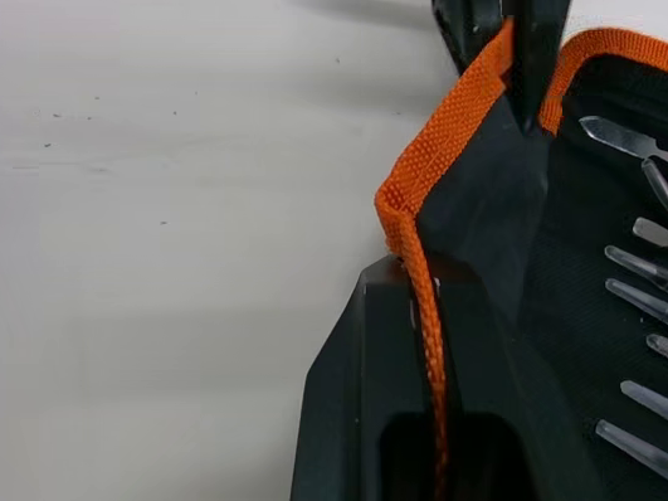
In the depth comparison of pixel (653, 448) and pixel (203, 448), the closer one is pixel (203, 448).
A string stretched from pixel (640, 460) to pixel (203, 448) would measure one hundred millimetres.
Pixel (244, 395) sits ninety-six millimetres from the camera.
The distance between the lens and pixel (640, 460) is one hundred fourteen millimetres.
